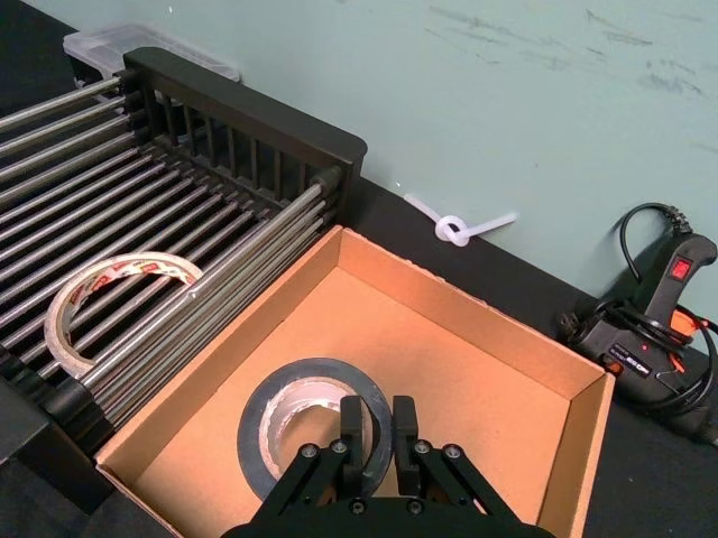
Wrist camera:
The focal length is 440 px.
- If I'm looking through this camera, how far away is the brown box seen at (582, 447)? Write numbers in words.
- twenty-three centimetres
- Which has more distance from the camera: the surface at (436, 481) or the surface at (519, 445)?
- the surface at (519, 445)
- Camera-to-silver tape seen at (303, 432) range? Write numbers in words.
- twenty-five centimetres
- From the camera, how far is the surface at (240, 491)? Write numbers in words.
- twenty-three centimetres
